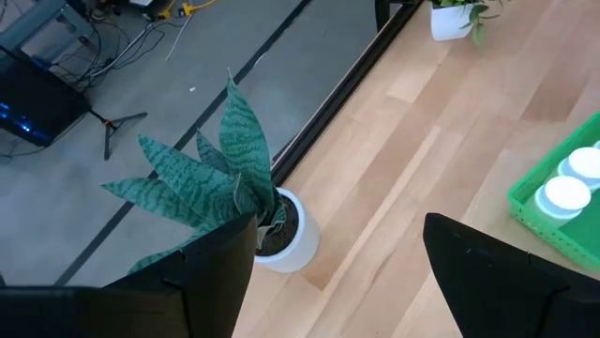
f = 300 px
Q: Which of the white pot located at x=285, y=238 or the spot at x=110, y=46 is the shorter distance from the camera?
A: white pot located at x=285, y=238
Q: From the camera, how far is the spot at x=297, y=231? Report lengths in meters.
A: 0.359
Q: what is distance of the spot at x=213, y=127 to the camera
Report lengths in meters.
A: 1.856
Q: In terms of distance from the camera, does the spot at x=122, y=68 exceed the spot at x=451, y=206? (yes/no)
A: yes
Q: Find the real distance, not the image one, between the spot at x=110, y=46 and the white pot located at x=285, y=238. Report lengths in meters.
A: 3.069
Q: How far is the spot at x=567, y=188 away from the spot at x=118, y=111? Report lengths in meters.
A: 2.564
